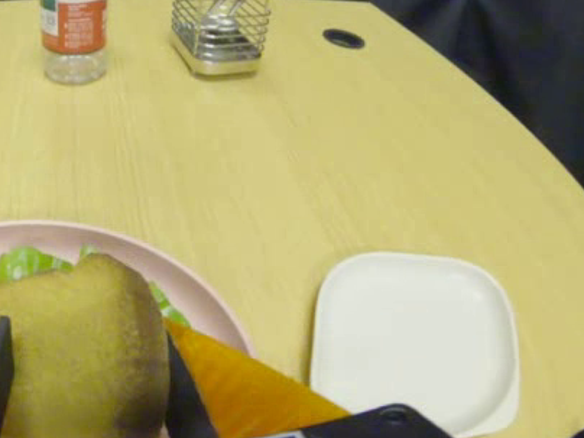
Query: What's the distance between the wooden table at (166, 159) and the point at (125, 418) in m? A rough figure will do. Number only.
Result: 0.25
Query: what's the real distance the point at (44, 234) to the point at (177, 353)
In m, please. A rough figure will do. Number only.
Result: 0.14
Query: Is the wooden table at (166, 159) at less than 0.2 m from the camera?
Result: no
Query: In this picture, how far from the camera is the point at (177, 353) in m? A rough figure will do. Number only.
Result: 0.13
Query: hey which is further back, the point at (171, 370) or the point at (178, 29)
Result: point at (178, 29)
